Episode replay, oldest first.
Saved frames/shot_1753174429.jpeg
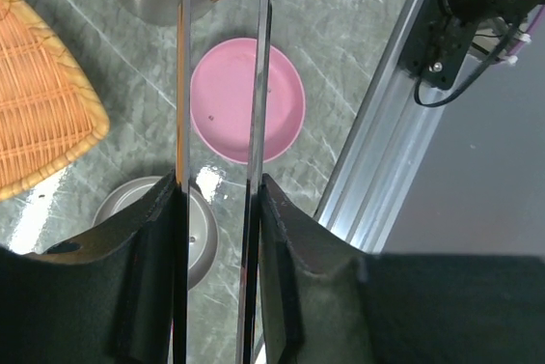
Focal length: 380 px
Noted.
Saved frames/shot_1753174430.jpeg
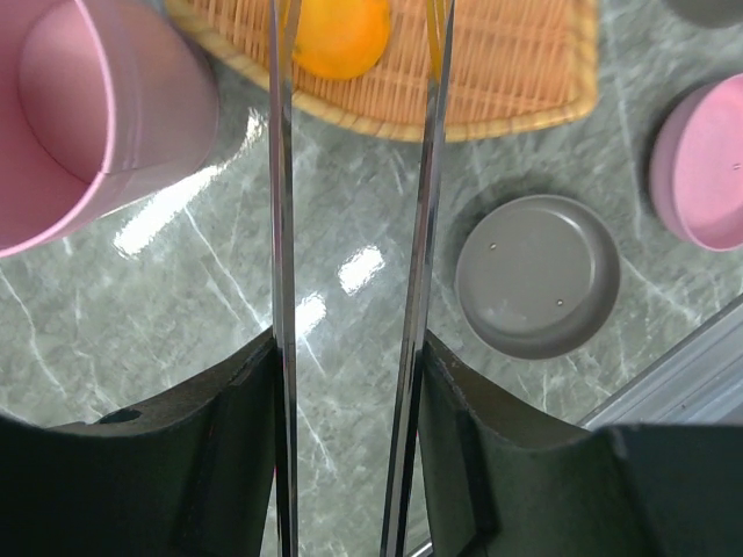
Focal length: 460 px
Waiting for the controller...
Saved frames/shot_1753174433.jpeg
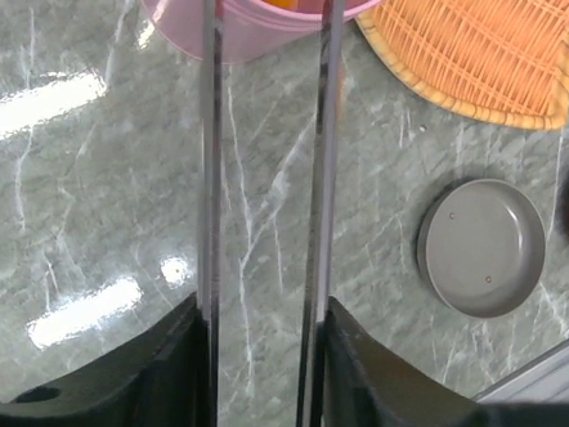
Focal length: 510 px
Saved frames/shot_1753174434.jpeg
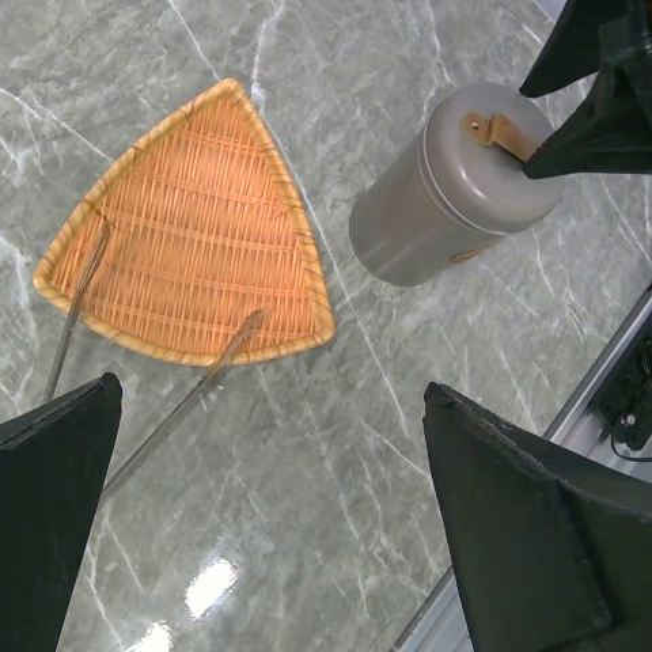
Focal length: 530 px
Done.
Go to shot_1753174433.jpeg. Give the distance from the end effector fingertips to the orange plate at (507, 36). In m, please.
0.337 meters
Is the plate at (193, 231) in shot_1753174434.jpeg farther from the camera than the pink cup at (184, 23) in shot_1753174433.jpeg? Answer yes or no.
Yes
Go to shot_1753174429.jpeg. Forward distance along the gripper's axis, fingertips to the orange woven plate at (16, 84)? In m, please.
0.143 meters
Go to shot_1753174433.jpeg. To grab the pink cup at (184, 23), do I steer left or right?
Left
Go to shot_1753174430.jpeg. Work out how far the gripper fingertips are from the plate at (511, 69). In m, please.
0.202 meters
